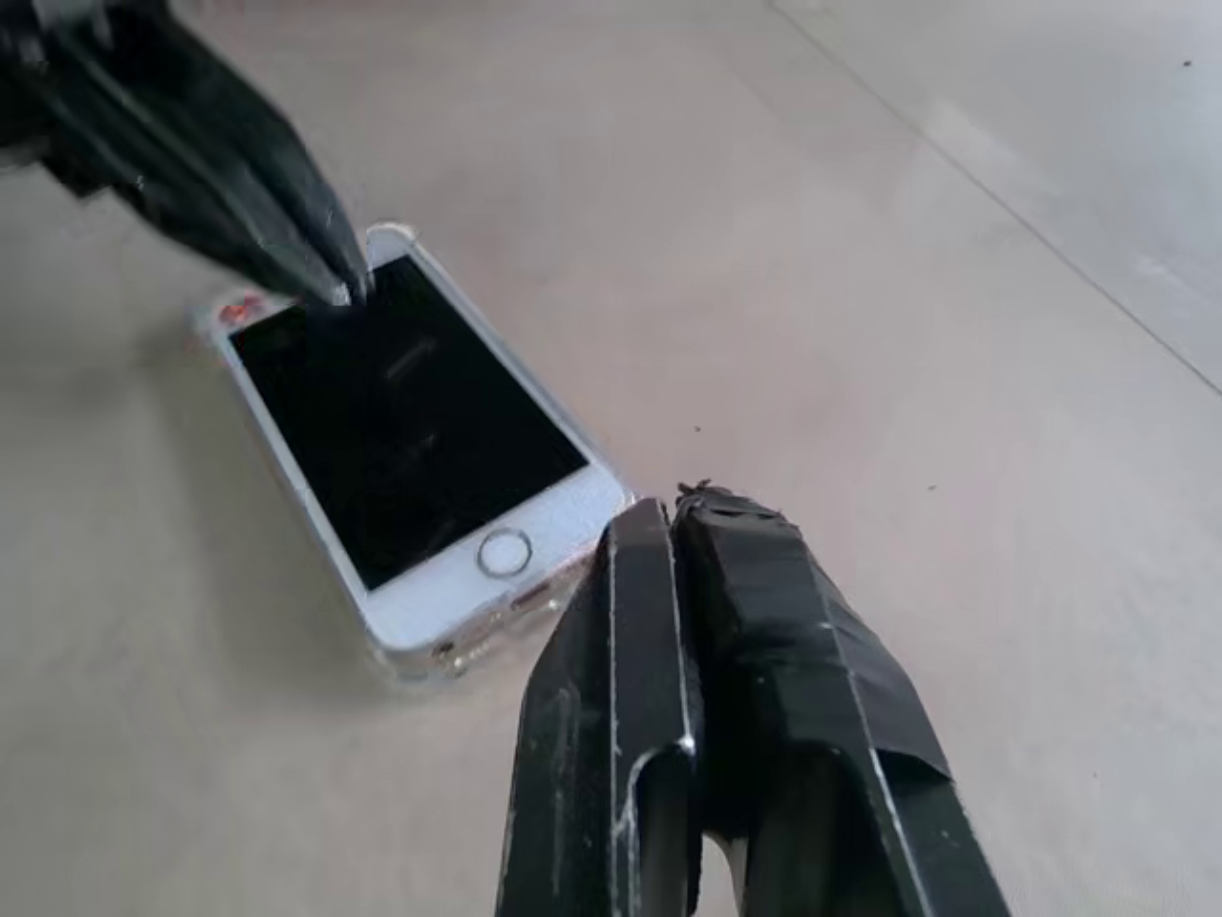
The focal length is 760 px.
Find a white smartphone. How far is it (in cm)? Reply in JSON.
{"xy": [447, 486], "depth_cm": 15.4}
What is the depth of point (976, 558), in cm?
15.4
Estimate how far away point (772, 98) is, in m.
0.255
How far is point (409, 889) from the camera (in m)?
0.125
